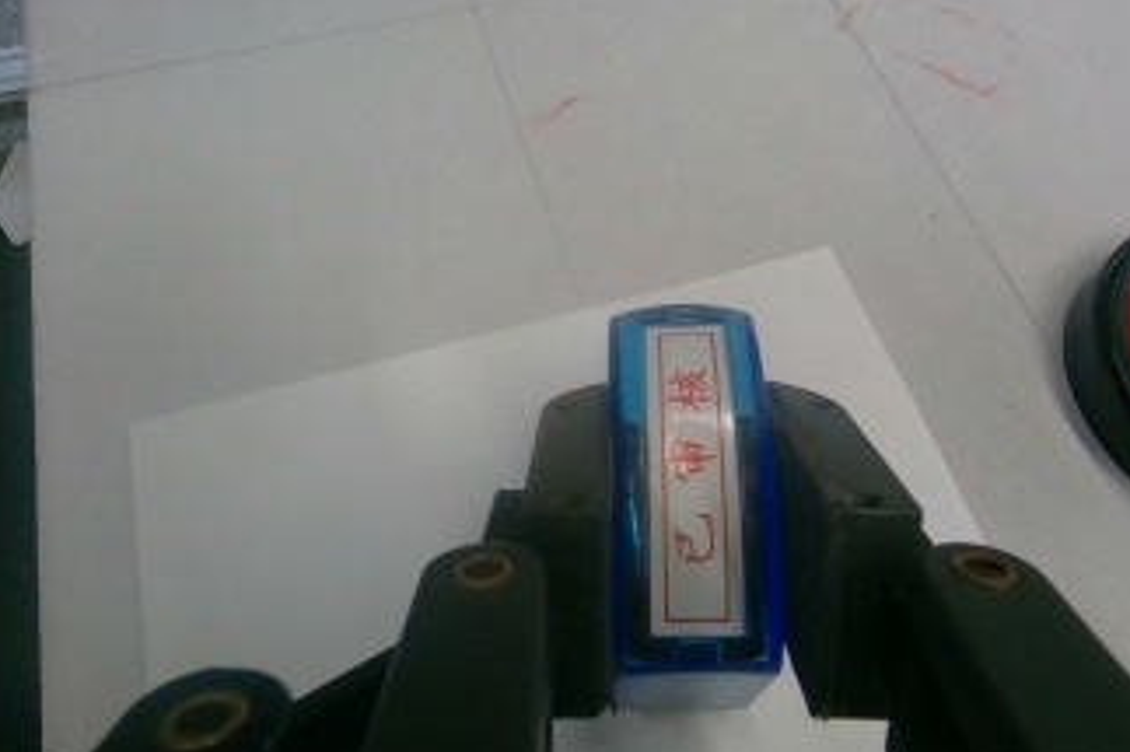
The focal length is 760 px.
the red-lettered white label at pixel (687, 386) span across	1.0 centimetres.
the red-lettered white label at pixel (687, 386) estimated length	3.7 centimetres.
